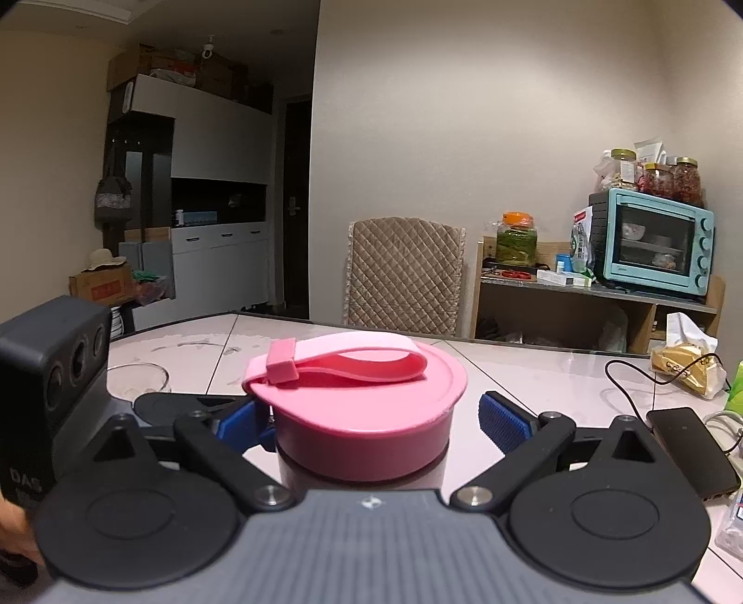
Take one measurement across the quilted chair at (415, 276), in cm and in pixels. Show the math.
True size ≈ 41.4 cm
Opposite edges: (346, 270), (461, 280)
Apparent size = sqrt((461 - 346)^2 + (280 - 270)^2) = 115 px
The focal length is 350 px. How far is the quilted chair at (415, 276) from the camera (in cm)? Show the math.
Distance from the camera = focal length * true size / apparent size = 350 * 41.4 / 115 = 126.0 cm
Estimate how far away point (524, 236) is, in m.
1.054
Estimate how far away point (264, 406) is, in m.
0.125
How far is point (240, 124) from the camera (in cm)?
241.6
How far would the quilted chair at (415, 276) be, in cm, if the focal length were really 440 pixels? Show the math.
Distance from the camera = focal length * true size / apparent size = 440 * 41.4 / 115 = 158.4 cm
